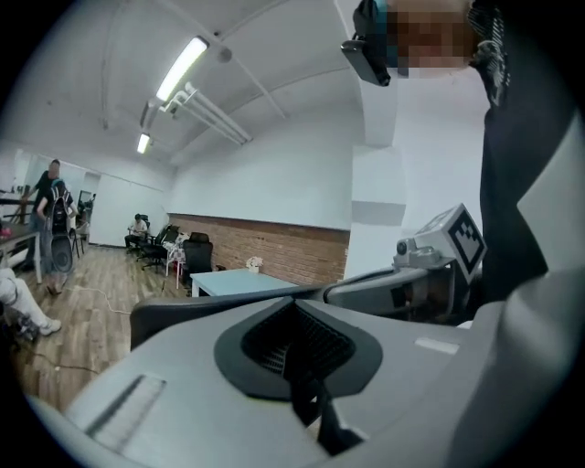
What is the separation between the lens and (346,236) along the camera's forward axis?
1.35 meters

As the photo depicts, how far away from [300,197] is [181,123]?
126.12 inches

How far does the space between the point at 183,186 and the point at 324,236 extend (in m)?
4.14

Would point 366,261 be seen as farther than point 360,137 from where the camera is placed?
No

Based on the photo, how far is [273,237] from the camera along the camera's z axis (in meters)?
1.74

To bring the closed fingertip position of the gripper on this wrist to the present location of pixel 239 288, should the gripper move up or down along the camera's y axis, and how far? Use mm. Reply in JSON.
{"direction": "down", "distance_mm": 456}

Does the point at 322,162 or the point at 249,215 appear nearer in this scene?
the point at 322,162

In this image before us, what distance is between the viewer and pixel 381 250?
1015mm

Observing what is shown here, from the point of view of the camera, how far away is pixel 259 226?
1874 millimetres

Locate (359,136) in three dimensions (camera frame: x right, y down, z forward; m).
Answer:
(0.759, -1.050, 1.254)

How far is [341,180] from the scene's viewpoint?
1303mm

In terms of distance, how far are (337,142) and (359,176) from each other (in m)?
0.67

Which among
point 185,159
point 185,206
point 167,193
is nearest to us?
point 185,206

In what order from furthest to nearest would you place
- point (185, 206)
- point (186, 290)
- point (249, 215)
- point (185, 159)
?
point (185, 159) → point (185, 206) → point (186, 290) → point (249, 215)

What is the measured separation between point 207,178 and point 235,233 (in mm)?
1558

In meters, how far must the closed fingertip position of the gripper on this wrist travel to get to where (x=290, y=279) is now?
1.54

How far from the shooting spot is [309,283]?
1458 mm

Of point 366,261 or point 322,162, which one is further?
point 322,162

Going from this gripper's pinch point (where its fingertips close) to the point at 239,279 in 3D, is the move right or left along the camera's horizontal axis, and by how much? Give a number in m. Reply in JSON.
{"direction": "left", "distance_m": 0.559}

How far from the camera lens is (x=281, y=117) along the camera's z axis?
1828mm

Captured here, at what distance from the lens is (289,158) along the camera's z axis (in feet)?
5.37

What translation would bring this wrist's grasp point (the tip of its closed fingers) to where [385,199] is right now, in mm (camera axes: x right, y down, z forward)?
(702, -292, 797)

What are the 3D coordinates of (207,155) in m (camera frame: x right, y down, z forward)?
(-1.992, -1.815, 2.768)

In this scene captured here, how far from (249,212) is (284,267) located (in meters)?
0.88

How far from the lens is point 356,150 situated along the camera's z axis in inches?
41.52

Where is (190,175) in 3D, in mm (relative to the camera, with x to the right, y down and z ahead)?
(-2721, -1504, 3101)

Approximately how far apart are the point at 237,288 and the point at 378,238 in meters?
1.29
